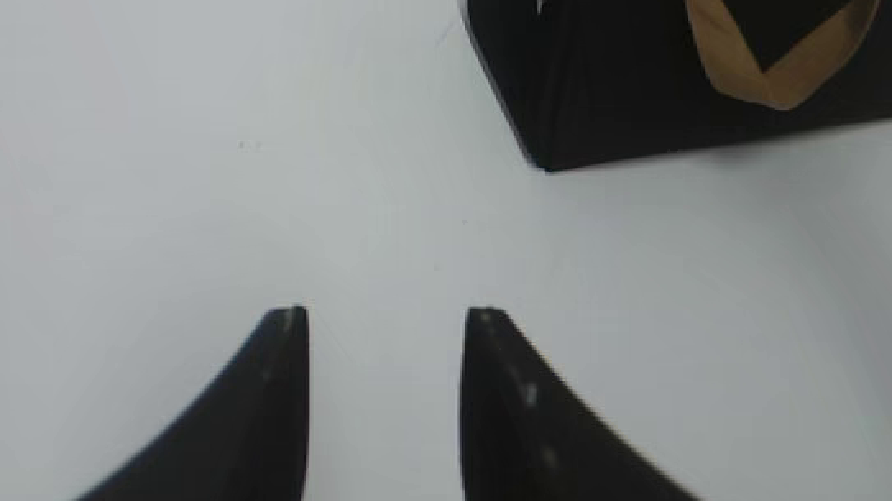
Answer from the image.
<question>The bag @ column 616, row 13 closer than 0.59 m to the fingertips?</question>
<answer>Yes.</answer>
